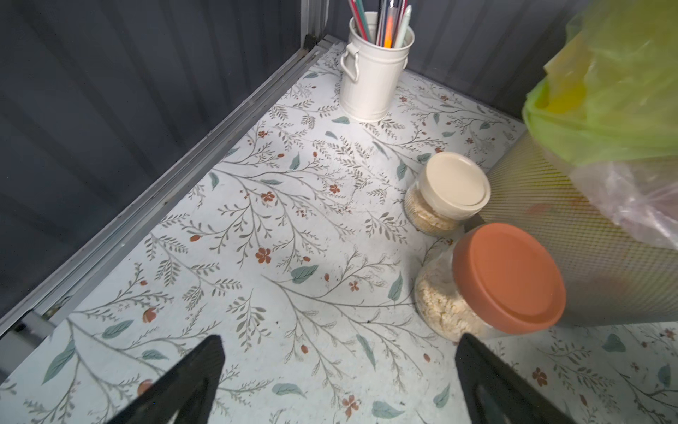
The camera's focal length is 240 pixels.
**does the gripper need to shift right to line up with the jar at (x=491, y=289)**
Yes

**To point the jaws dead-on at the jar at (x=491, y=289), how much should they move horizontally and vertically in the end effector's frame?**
Move 11.4 cm to the right and 4.1 cm down.

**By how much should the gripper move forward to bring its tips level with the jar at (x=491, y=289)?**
Estimated 7.2 cm.

